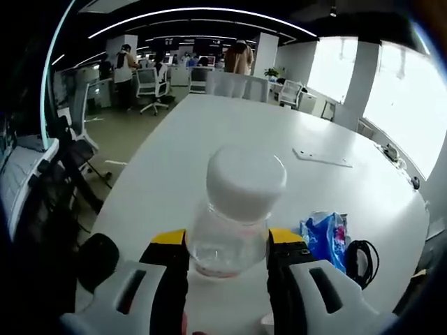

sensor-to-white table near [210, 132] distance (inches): 17.5
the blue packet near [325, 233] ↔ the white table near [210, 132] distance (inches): 15.7
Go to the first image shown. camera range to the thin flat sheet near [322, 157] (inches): 17.2
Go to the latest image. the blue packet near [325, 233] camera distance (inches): 6.9
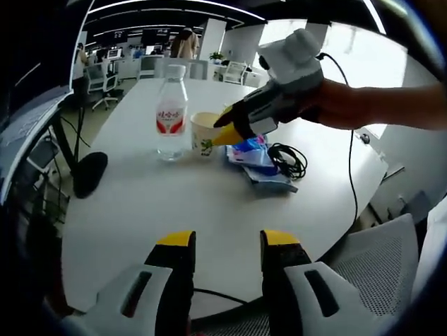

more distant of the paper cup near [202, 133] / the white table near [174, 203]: paper cup
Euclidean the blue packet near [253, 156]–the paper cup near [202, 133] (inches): 4.1
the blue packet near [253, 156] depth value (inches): 11.1
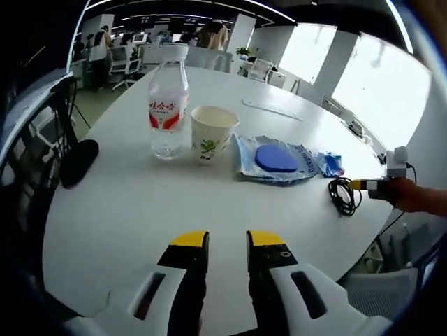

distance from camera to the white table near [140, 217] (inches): 6.2
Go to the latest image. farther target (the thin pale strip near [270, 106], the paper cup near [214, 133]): thin pale strip
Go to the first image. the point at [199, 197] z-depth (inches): 9.9
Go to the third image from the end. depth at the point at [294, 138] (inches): 20.1
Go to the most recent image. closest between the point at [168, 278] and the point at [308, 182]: point at [168, 278]
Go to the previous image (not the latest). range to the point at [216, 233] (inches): 7.6
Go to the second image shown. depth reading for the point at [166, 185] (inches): 9.4
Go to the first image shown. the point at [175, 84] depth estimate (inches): 162.0
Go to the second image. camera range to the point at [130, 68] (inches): 127.1
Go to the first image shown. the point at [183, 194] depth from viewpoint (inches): 9.9
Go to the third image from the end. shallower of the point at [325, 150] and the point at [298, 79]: point at [325, 150]
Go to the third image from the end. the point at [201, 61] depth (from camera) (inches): 100.0
